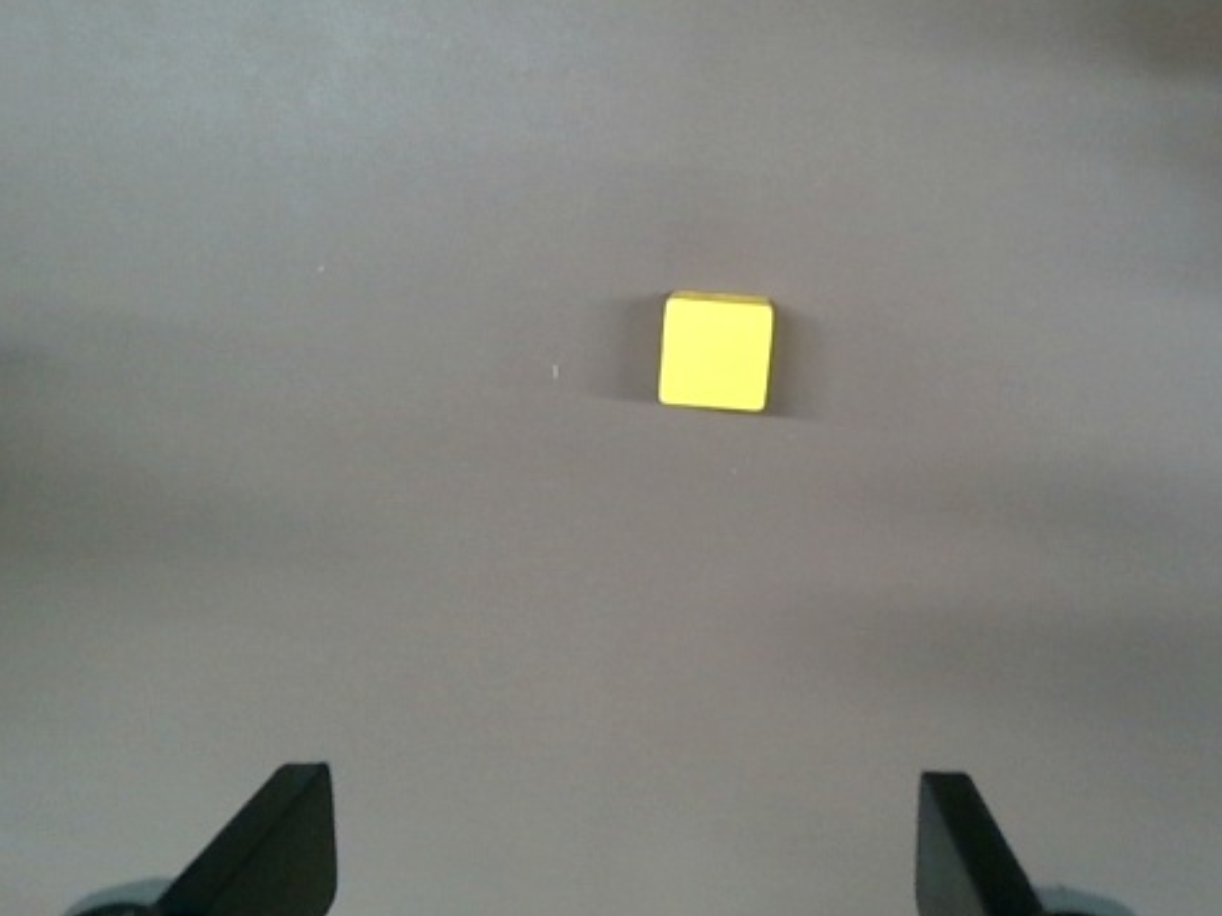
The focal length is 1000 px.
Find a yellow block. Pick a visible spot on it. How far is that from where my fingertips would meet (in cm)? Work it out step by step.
Where the fingertips would meet: at (635, 796), depth ≈ 16.4 cm
Yellow block: at (713, 340), depth ≈ 45.9 cm
Forward = object depth − fingertip depth = 45.9 − 16.4 = 29.5 cm
Right of the fingertips ≈ 1.7 cm
Down from the fingertips ≈ -10.2 cm
Total distance = √(forward² + right² + down²) = √(29.5² + 1.7² + (-10.2)²) = 31.3 cm
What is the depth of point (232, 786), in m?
0.572
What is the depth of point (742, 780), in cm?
56.0
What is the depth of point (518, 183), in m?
0.493
